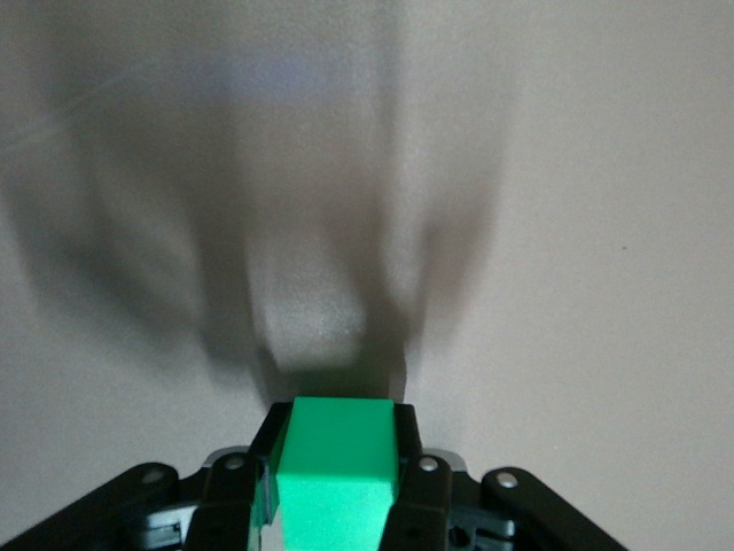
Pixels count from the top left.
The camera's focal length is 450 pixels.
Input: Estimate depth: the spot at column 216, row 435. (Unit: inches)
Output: 6.3 inches
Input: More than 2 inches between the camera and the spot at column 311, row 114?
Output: yes
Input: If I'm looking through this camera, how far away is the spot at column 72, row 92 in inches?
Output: 4.3 inches
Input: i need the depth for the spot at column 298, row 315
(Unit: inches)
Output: 5.6 inches
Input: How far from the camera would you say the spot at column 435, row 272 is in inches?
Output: 5.5 inches
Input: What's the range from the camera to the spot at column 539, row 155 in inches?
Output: 5.0 inches
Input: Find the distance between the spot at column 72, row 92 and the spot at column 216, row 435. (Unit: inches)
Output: 4.6 inches
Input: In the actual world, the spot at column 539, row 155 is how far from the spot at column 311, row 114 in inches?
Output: 2.6 inches
